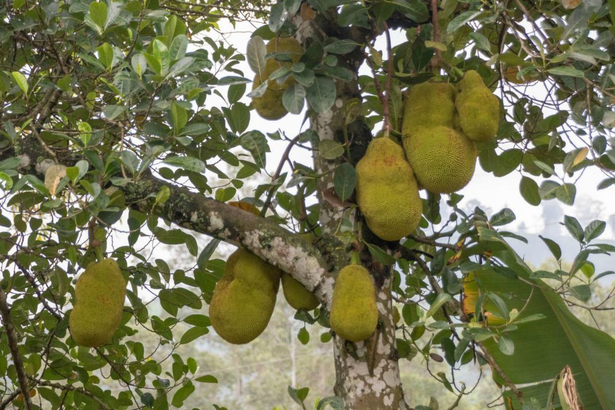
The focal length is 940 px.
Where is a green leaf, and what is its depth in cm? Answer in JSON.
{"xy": [186, 163], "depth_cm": 301.0}
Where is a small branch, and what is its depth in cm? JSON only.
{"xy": [278, 173], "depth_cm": 356.0}
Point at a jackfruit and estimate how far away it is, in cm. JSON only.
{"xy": [388, 191], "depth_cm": 316.5}
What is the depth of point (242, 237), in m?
3.333
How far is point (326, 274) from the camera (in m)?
3.264
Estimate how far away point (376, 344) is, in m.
3.180
